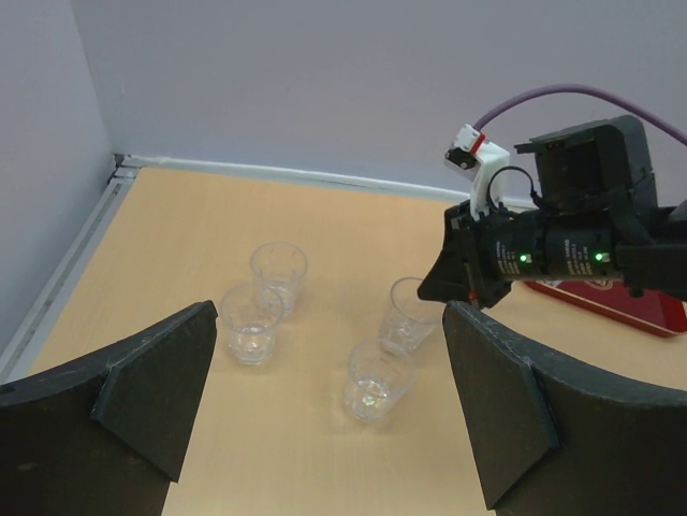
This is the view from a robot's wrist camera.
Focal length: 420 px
The picture puts the spot at pixel (639, 48) at a depth of 58.1 cm.
The picture puts the spot at pixel (73, 241) at a depth of 57.4 cm.
The picture puts the spot at pixel (132, 390) at a depth of 9.3 cm.
The picture puts the spot at pixel (536, 238) at a depth of 34.4 cm.
The picture puts the spot at pixel (5, 371) at a depth of 42.1 cm.
The picture puts the spot at pixel (171, 60) at a depth of 58.0 cm.
The actual distance between the spot at pixel (5, 371) and the spot at pixel (132, 390) is close to 45.0 cm.
In camera coordinates, the spot at pixel (69, 434) has a depth of 7.2 cm.
